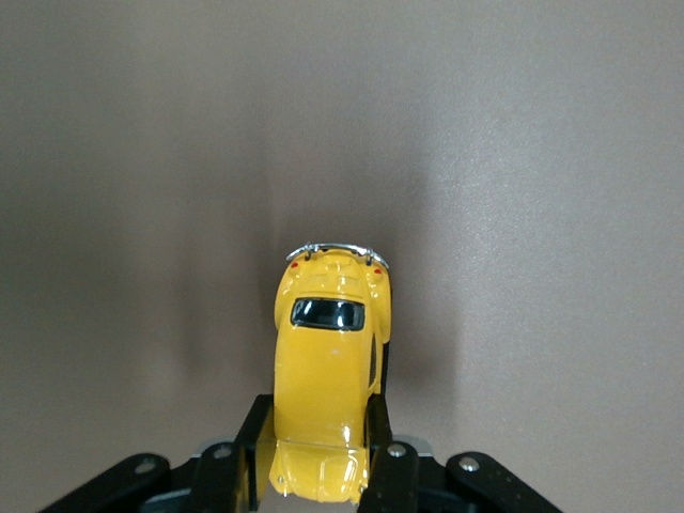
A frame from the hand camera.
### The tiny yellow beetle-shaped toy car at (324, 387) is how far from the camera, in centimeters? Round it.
14 cm

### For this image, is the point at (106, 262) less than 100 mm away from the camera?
no

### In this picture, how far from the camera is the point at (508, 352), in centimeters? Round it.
17 cm

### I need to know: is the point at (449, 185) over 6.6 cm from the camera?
yes

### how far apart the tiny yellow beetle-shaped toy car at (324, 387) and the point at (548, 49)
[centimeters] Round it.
15 cm

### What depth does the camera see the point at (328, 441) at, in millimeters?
143 mm

